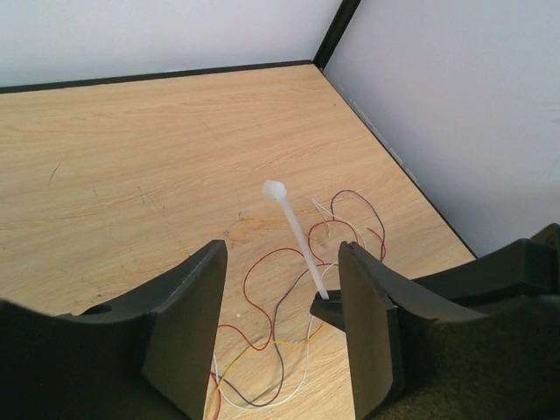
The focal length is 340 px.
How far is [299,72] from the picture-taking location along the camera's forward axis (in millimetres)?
833

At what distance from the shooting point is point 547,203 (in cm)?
63.0

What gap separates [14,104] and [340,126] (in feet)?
1.969

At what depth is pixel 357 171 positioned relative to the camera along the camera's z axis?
28.01 inches

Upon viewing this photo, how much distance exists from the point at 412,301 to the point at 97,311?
7.0 centimetres

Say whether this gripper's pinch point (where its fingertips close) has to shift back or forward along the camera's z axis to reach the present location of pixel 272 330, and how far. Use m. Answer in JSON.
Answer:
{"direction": "forward", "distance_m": 0.320}

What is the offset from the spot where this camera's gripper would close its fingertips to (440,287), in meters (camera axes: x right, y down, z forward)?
(0.081, 0.018, 0.009)

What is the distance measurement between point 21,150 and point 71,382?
22.03 inches

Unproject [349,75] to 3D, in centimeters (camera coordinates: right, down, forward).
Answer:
(18.0, -35.0, 88.4)

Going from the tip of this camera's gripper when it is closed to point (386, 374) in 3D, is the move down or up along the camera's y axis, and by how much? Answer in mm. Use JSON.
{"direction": "down", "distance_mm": 20}

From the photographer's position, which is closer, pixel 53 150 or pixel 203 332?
pixel 203 332

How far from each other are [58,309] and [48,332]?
0.431 meters

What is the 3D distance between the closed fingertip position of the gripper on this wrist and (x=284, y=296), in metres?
0.370

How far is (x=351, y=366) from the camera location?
0.396 ft

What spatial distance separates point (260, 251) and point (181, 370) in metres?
0.444

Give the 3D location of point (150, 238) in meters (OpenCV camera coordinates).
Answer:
(-0.182, 0.039, 0.480)

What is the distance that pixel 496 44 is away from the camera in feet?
2.027

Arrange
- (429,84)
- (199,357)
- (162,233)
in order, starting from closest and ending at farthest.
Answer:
1. (199,357)
2. (162,233)
3. (429,84)

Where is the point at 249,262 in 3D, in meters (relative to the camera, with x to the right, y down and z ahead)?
(-0.046, 0.077, 0.514)

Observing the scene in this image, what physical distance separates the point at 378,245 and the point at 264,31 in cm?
53.0

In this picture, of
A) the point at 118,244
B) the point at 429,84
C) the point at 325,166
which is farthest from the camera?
the point at 429,84

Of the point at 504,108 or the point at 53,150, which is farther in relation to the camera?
the point at 504,108

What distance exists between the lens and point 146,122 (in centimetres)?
58.9

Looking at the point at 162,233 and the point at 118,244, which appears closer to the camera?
the point at 118,244

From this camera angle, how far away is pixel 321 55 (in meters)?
0.912

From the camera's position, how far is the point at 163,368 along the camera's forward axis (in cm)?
7.4

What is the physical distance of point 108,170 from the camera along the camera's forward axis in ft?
1.684
